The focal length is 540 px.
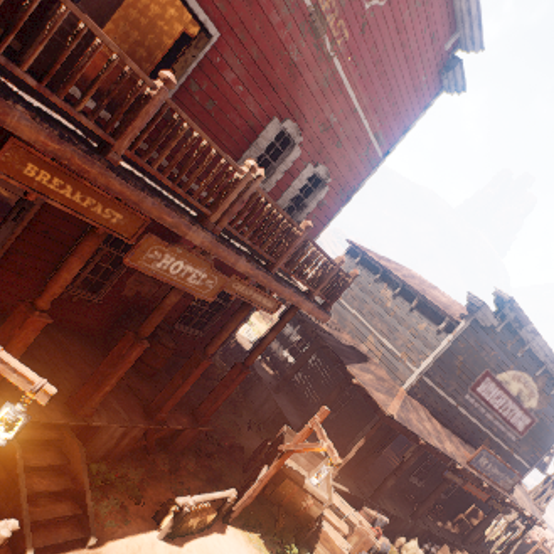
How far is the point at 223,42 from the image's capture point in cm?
1048

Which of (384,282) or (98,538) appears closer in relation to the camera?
(98,538)

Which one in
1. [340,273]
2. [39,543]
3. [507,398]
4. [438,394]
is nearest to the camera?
[39,543]

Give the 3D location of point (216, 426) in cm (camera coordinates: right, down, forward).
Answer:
(-174, 446, 1566)

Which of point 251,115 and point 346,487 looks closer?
point 251,115

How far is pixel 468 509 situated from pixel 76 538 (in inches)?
713

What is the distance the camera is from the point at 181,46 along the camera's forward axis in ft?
39.9

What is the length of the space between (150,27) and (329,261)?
6.02 metres

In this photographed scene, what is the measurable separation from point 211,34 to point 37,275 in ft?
17.3

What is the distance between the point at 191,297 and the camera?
560 inches

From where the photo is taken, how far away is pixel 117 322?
41.4 ft

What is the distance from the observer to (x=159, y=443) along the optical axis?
39.4 ft

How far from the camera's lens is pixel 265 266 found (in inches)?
385

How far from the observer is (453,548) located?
18.6 m

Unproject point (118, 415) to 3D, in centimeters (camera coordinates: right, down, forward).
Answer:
(-290, 264, 1022)

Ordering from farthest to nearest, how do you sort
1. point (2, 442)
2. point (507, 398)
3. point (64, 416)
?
point (507, 398) > point (64, 416) > point (2, 442)

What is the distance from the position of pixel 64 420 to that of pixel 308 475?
756 centimetres

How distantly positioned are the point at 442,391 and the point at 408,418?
10.3 feet

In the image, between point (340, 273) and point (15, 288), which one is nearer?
point (15, 288)

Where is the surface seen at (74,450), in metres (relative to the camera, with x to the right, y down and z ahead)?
(-3.15, 2.79, 8.66)

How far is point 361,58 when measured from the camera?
13.0m

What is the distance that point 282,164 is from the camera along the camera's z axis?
13302 mm

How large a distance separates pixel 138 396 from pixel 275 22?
7688mm
